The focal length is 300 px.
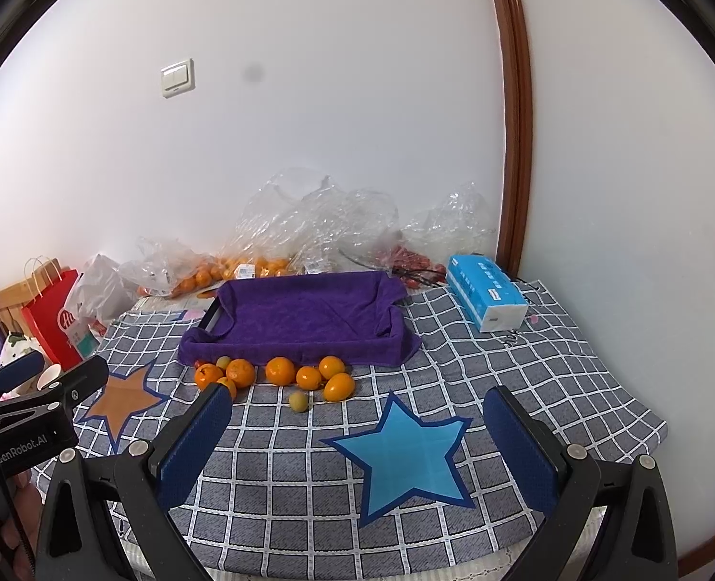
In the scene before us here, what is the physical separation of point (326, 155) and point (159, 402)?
0.577 m

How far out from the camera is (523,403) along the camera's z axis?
1.028ft

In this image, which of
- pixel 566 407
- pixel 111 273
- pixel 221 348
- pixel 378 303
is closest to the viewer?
pixel 566 407

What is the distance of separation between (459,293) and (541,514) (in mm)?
379

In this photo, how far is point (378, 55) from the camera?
493 mm

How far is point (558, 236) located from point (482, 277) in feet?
0.807

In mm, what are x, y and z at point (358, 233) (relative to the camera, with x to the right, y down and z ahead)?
(1, -106, 547)

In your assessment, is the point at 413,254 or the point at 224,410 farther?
the point at 413,254

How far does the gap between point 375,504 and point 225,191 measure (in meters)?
0.680

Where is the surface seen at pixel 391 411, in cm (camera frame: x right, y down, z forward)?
(4.1, 14.5, 33.4)

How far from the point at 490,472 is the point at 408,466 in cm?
8.9

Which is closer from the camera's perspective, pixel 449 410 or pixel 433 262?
pixel 449 410

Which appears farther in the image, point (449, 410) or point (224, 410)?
point (449, 410)

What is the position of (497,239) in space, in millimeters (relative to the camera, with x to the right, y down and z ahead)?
(377, -139, 726)

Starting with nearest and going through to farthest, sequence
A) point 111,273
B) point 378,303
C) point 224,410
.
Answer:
point 224,410 < point 378,303 < point 111,273

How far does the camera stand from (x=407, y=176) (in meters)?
0.642

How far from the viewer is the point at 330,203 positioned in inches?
21.05

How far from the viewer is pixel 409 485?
0.246 meters

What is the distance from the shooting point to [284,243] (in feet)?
2.060

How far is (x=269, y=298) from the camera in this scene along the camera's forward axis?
0.560 metres

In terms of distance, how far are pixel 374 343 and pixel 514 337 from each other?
22.7cm

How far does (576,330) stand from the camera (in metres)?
0.442

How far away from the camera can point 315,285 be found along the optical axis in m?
0.567
